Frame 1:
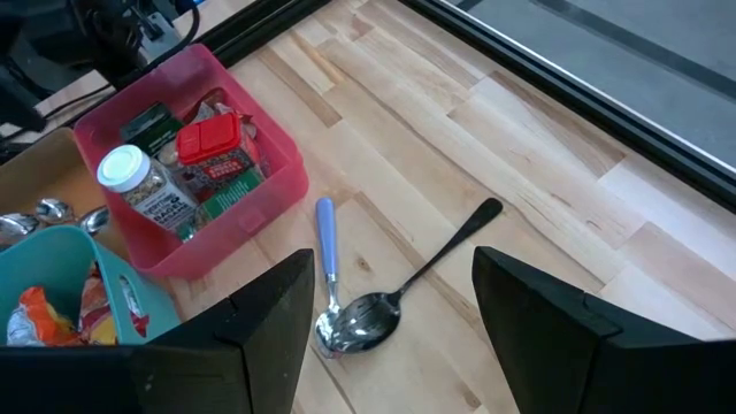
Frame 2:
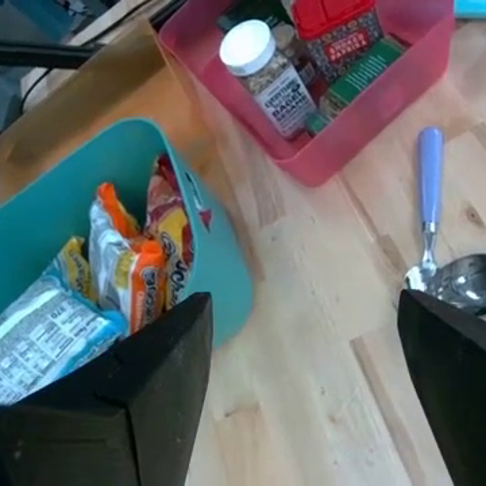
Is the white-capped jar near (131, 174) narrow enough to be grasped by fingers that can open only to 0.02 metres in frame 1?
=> No.
